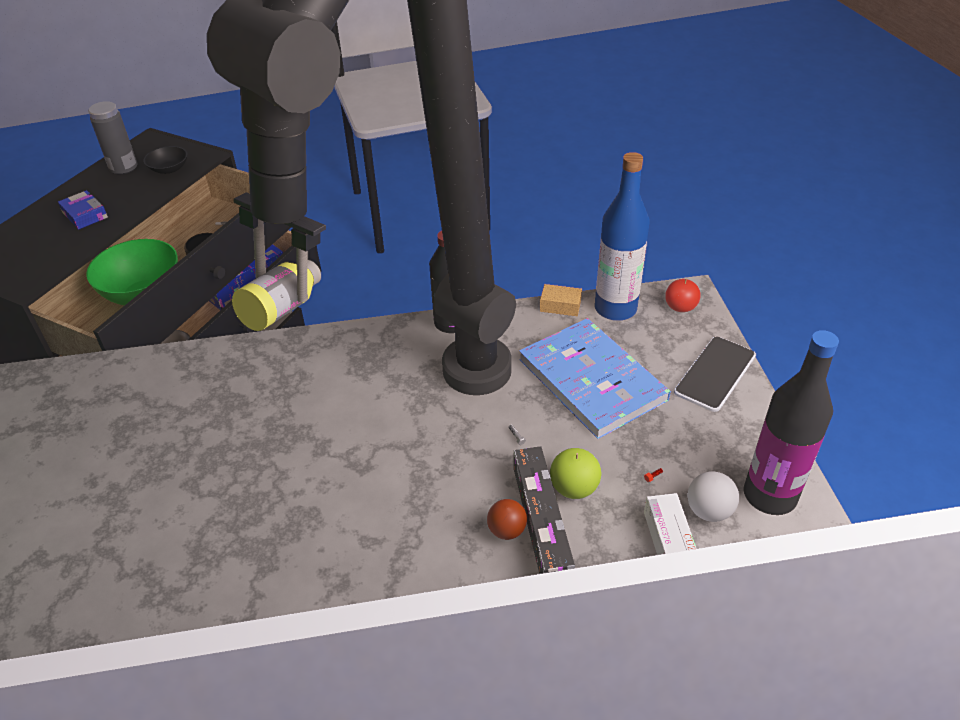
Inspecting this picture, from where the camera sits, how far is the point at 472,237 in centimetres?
116.6

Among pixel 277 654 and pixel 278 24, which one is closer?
pixel 277 654

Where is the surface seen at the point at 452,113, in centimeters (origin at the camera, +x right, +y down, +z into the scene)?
(-3.3, -29.5, 102.0)

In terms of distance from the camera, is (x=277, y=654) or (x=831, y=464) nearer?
(x=277, y=654)

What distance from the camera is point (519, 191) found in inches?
123.62

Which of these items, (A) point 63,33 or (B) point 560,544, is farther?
(A) point 63,33

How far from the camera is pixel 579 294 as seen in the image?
1.497 m

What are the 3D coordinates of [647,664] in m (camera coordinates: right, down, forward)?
(0.138, 0.251, 0.702)

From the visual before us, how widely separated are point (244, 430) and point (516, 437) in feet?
1.390

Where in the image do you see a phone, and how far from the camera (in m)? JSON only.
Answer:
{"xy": [714, 374], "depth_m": 1.378}

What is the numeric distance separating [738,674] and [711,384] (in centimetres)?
67.5

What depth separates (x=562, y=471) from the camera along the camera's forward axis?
3.875 feet

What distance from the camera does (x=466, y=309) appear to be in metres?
1.262

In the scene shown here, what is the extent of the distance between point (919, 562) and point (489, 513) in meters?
0.596

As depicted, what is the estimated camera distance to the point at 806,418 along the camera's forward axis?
105.7 centimetres

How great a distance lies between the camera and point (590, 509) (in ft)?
3.952

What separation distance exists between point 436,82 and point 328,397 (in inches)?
22.63

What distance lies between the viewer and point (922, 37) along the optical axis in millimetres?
3848
